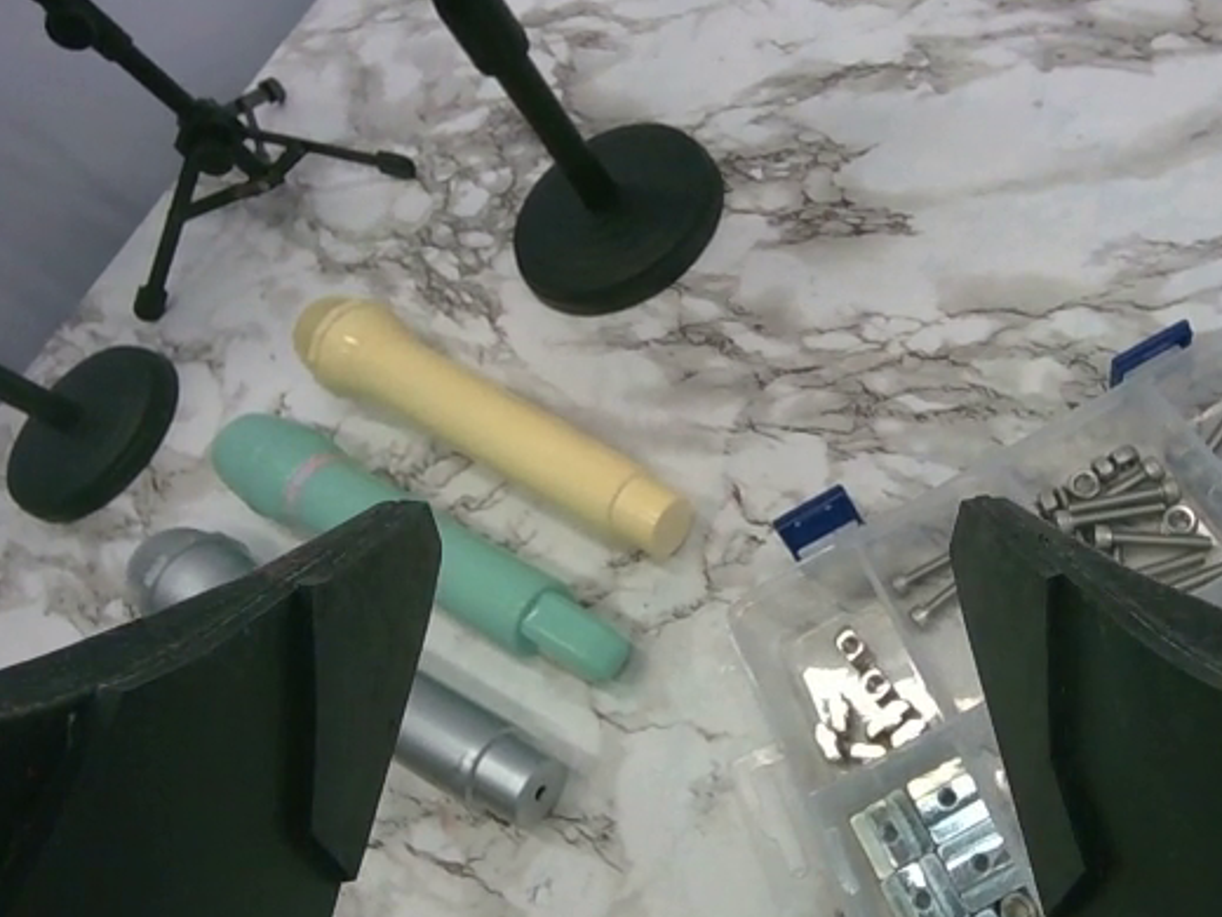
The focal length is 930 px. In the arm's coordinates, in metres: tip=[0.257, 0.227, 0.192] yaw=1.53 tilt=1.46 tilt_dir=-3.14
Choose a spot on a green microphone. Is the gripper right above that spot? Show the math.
Green microphone: at (283, 466)
Where the gripper would land: (907, 748)
Error right in the image ≈ -0.254 m
Error up in the image ≈ 0.134 m
Image right, in the arm's axes = (cos(yaw), sin(yaw)) = (cos(1.53), sin(1.53)) = (0.041, 0.999)
Image up, in the arm's axes = (-sin(yaw), cos(yaw)) = (-0.999, 0.041)
Move = error right × image right + error up × image up = -0.254 × (0.041, 0.999) + 0.134 × (-0.999, 0.041) = (-0.144, -0.248) m
Target = tip + move = (0.257, 0.227) + (-0.144, -0.248) = (0.113, -0.021) m
Distance to move = √((-0.144)² + (-0.248)²) = 0.287 m
Lined up (within 0.02 m)? 0.287 ≥ 0.02, so no
